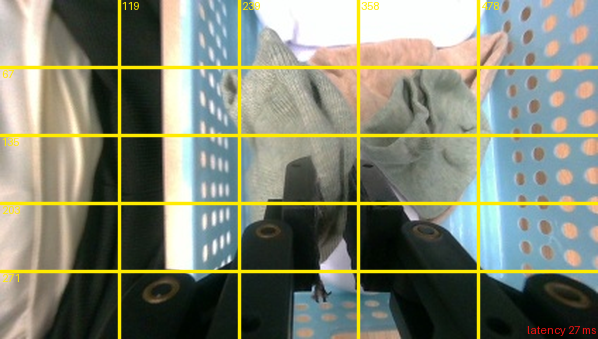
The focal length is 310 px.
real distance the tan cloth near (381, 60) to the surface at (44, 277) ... 27.0 cm.
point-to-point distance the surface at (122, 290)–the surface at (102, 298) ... 1.6 cm.
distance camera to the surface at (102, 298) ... 23.8 cm.
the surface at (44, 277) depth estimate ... 20.4 cm.
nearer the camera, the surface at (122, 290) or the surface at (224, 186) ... The surface at (224, 186).
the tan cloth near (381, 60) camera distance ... 20.7 cm.
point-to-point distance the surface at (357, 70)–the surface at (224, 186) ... 11.8 cm.
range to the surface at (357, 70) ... 21.1 cm.
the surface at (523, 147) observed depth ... 19.8 cm.
